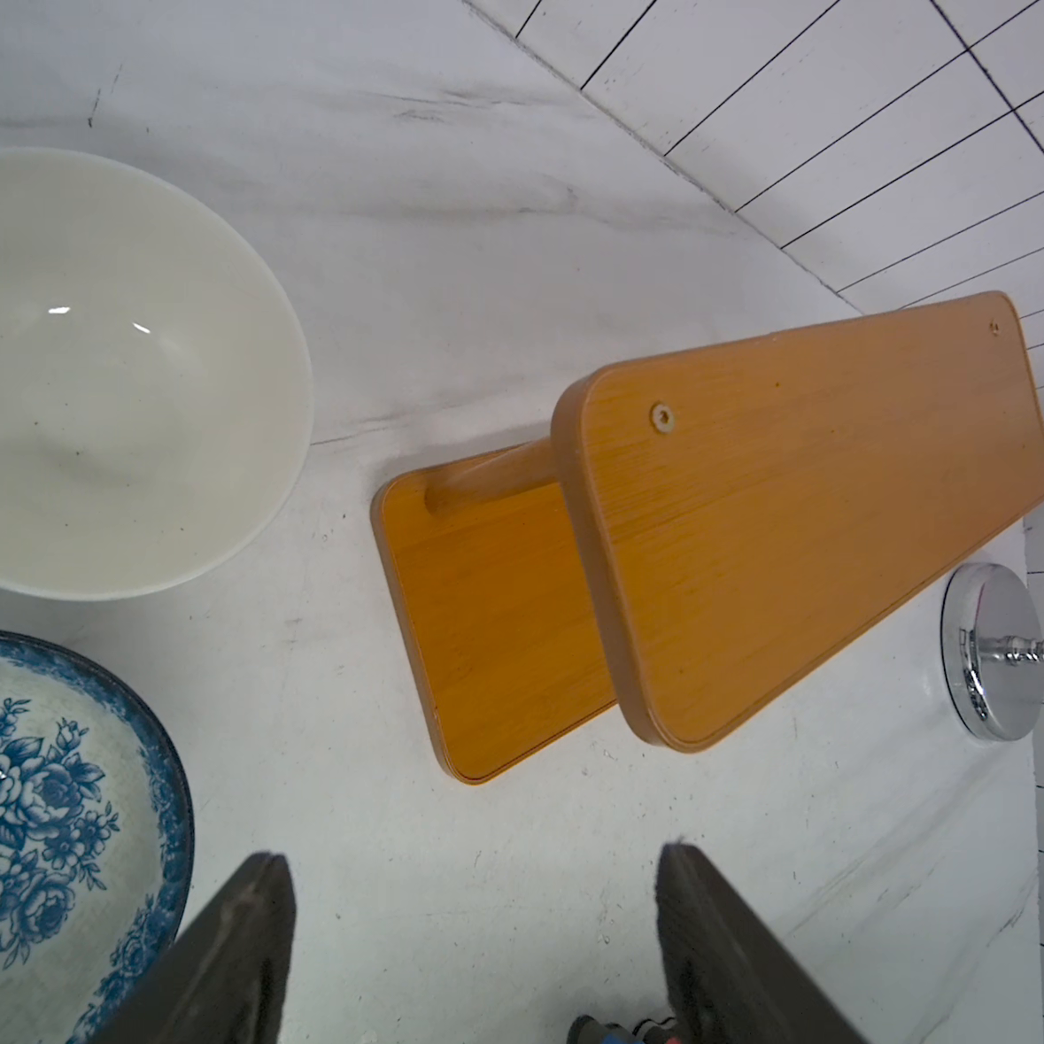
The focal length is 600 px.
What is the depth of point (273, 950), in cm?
8.8
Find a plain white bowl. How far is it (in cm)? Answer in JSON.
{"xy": [59, 363], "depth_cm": 21.1}
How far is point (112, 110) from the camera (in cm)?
23.2
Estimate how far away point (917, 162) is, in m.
0.395
